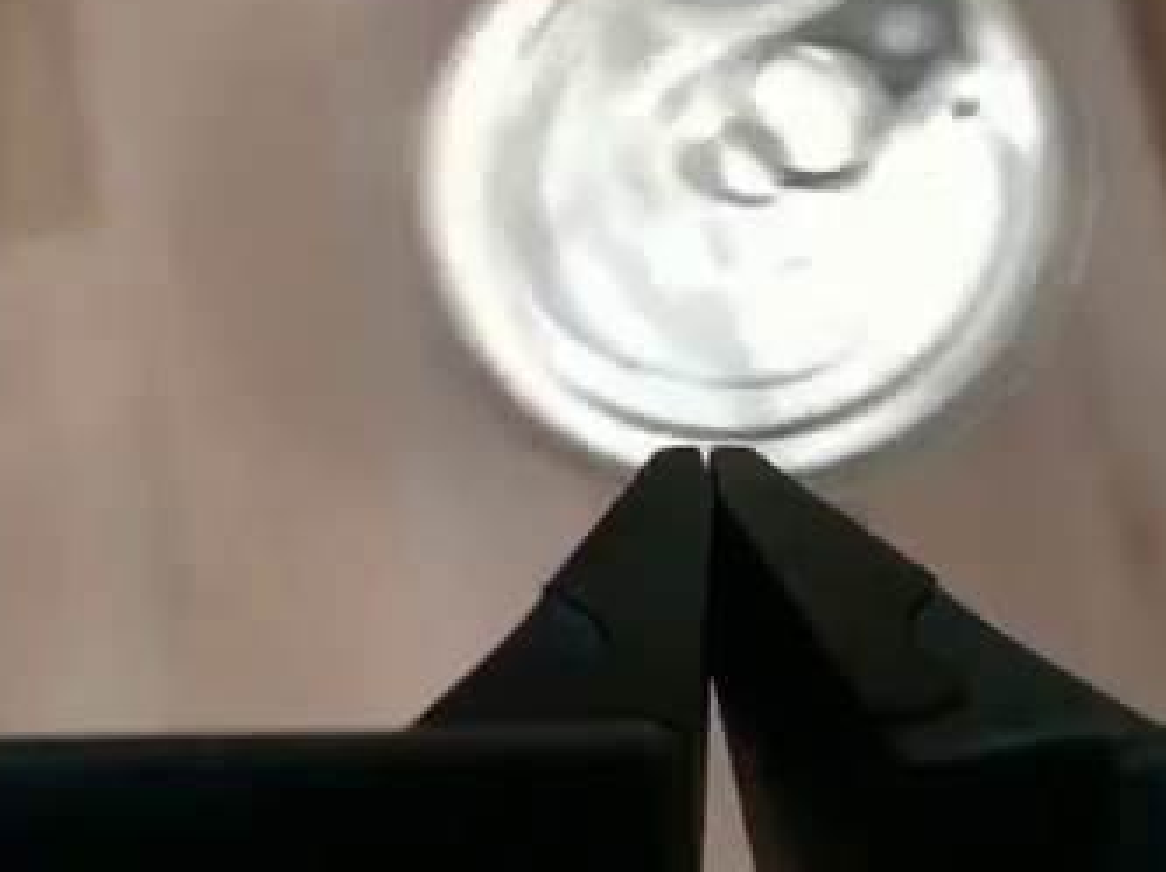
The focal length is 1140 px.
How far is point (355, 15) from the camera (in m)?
0.206
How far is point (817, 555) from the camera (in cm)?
8.0
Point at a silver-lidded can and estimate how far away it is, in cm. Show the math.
Pixel: (754, 162)
Edge pixels: (446, 303), (1029, 46)
Apparent size = √((1029 - 446)² + (303 - 46)²) = 637 px
Actual size ≈ 10.3 cm
Distance = focal length × actual size / apparent size = 1140 × 10.3 / 637 = 18.4 cm
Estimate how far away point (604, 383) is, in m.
0.185
